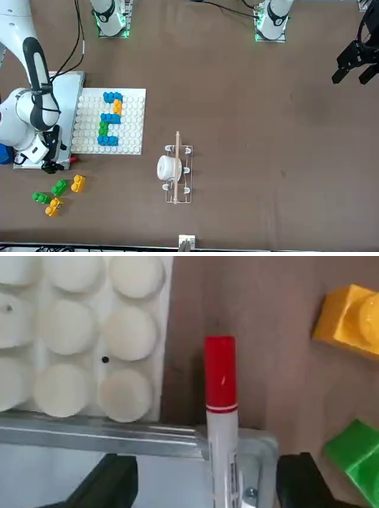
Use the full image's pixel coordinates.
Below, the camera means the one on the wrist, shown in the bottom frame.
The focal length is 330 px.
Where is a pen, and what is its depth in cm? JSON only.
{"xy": [219, 405], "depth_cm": 15.4}
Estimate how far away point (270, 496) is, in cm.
18.1
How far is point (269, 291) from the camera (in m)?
0.204
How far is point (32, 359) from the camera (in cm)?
16.5
